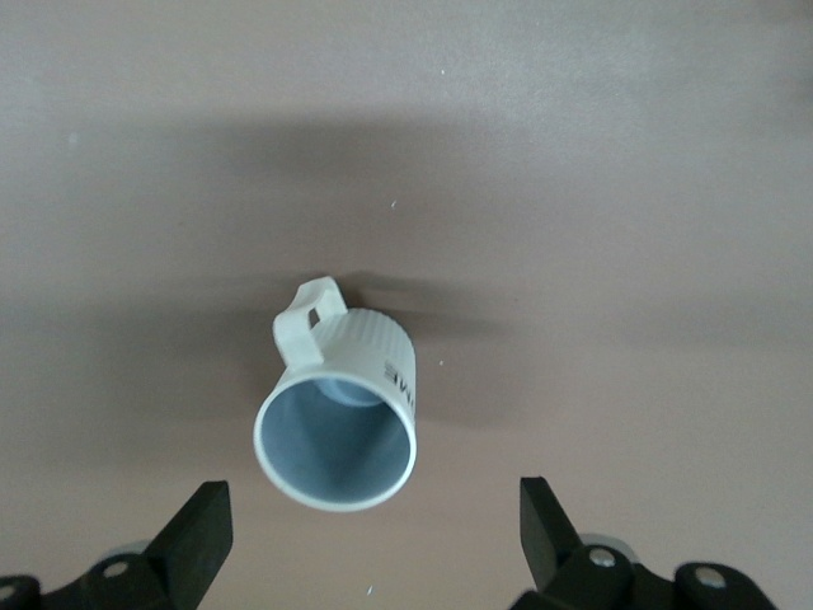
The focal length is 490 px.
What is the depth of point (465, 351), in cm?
33.4
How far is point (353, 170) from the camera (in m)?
0.295
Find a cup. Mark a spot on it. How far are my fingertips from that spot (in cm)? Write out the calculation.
Where the fingertips would meet: at (377, 486), depth ≈ 16.4 cm
Cup: at (334, 426), depth ≈ 32.2 cm
Ahead = object depth - fingertip depth = 32.2 - 16.4 = 15.8 cm
Right of the fingertips ≈ -3.8 cm
Down from the fingertips ≈ 1.8 cm
Distance = sqrt(ahead^2 + right^2 + down^2) = sqrt(15.8^2 + (-3.8)^2 + 1.8^2) = 16.3 cm
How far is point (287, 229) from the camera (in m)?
0.309
